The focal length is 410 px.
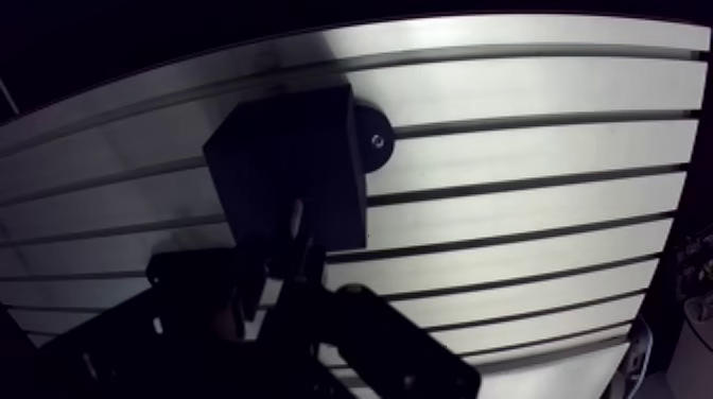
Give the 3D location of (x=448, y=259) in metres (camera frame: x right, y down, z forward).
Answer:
(0.077, 0.039, 0.321)

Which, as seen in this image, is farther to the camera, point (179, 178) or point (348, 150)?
point (179, 178)

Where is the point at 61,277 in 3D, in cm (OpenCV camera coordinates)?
(-31.7, 7.3, 35.5)

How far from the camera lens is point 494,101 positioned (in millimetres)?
246

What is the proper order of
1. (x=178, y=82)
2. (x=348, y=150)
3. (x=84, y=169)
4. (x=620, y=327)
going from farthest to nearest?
(x=620, y=327) → (x=84, y=169) → (x=178, y=82) → (x=348, y=150)

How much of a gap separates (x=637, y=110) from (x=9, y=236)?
0.604 m

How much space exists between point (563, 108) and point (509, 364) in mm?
286

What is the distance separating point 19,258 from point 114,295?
13.4 centimetres

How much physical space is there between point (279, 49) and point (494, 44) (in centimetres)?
13.3

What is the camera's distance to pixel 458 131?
0.863 ft

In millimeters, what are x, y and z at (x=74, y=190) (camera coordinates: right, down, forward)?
(-240, -17, 292)

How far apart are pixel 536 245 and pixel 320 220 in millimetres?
196

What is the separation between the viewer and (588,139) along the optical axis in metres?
0.257

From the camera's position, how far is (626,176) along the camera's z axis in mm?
275

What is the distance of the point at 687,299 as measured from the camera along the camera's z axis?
4.687ft

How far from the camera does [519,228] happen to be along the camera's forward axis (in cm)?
30.3

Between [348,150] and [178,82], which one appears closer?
[348,150]

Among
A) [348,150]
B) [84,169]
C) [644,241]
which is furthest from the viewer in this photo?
[644,241]

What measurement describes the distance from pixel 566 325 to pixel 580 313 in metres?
0.020

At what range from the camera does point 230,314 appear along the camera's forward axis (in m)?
0.126

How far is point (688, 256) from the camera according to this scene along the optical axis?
1.410 meters

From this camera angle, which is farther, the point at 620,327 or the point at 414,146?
the point at 620,327

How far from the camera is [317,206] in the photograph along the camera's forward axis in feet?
0.695
